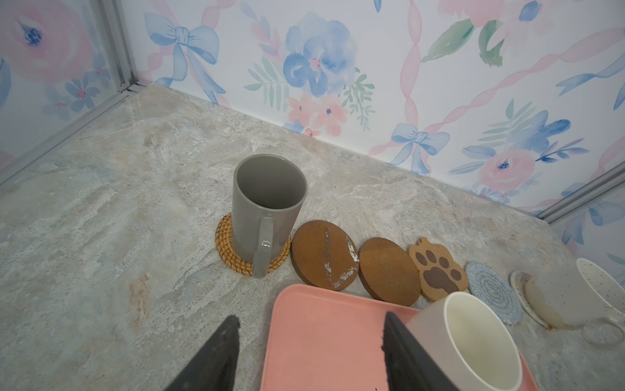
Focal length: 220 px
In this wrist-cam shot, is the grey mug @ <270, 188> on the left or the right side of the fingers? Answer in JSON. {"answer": "left"}
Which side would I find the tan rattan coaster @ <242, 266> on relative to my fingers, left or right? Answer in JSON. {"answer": "left"}
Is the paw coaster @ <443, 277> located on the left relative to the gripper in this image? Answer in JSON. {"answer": false}
